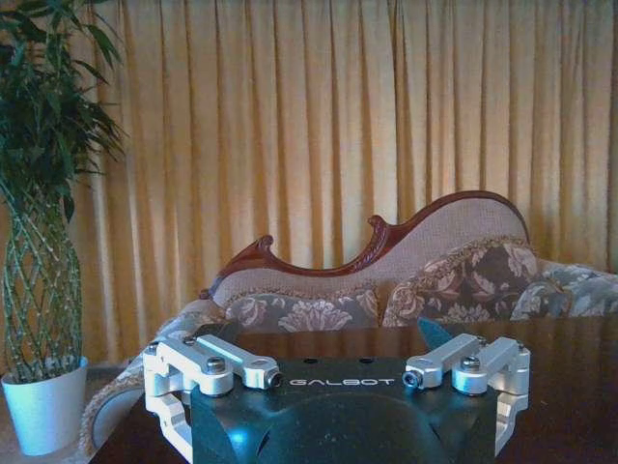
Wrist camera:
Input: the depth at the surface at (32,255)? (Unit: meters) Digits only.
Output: 1.64
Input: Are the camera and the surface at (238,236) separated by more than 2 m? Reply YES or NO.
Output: YES
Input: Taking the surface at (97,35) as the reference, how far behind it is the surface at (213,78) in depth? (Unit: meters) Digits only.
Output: 0.50
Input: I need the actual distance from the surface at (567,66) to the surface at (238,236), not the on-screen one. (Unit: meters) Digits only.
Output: 2.43
